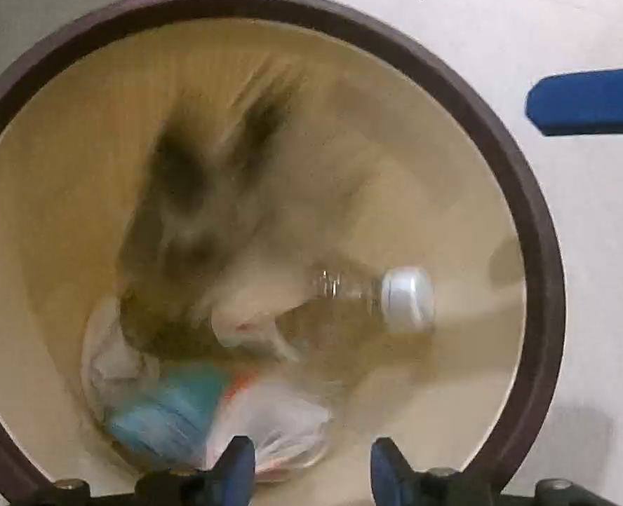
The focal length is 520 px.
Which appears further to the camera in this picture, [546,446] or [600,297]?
[600,297]

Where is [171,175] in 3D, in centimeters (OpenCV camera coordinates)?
(-7.7, -4.5, 28.4)

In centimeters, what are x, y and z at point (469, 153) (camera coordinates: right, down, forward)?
(7.3, -4.8, 23.6)

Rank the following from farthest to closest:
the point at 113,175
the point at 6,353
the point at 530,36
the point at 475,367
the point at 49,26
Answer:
the point at 530,36 > the point at 49,26 > the point at 113,175 > the point at 475,367 > the point at 6,353

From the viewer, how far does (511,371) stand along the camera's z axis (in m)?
0.196

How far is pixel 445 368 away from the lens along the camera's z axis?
0.230 metres

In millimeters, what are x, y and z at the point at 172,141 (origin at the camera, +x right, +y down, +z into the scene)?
(-74, -61, 270)

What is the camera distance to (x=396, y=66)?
0.237m

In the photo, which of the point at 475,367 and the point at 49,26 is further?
the point at 49,26

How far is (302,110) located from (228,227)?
0.261 ft

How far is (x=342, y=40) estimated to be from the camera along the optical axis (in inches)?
9.33

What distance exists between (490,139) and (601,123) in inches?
4.39

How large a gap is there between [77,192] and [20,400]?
0.117 meters

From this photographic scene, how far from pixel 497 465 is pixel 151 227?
22.3 cm

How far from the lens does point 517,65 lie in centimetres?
67.0

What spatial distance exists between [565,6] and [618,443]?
0.751 m

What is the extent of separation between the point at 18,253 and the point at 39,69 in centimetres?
8.2

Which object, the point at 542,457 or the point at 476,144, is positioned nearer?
the point at 476,144

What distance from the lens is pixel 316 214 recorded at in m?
0.297

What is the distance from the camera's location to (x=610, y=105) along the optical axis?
0.115 metres

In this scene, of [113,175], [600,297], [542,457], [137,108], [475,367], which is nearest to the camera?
[475,367]

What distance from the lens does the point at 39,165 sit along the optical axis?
0.209 meters

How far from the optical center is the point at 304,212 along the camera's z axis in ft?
0.974
